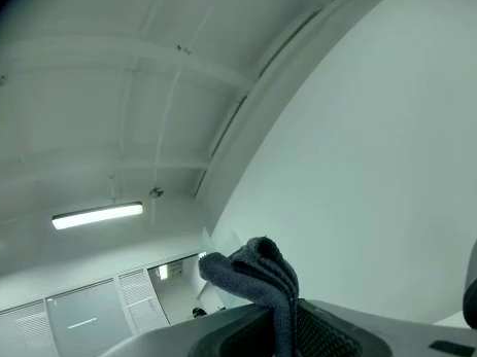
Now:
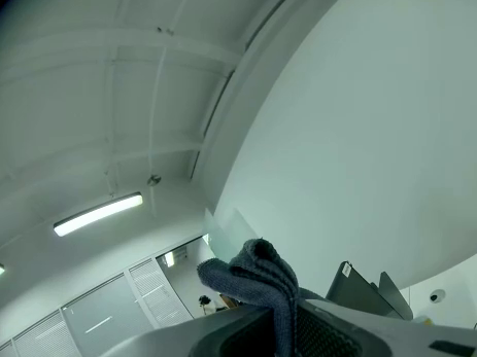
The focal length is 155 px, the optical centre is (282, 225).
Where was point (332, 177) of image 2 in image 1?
[330, 208]
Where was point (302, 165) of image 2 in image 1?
[301, 194]
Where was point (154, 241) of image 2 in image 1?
[148, 252]
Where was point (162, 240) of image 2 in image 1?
[156, 252]
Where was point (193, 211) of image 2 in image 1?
[190, 229]
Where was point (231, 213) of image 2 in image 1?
[228, 234]
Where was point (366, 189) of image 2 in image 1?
[365, 223]
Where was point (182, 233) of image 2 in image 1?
[178, 248]
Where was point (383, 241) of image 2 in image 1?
[381, 278]
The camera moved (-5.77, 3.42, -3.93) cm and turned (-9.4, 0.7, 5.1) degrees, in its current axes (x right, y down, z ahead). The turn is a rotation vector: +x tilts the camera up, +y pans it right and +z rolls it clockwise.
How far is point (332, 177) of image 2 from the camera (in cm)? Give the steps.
Match in image 1: (330, 208)
Lens distortion: small
Without the rotation = (330, 208) rotated by (9.4, -0.7, -5.1) degrees = (327, 177)
Parallax in x = 327 - 332 = -5 px, too small to triangulate
Depth by eye ≈ 125.2 cm
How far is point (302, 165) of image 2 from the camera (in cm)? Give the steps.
Match in image 1: (301, 194)
Lens distortion: small
Without the rotation = (301, 194) rotated by (9.4, -0.7, -5.1) degrees = (296, 165)
Parallax in x = 296 - 302 = -6 px, too small to triangulate
Depth by eye ≈ 136.1 cm
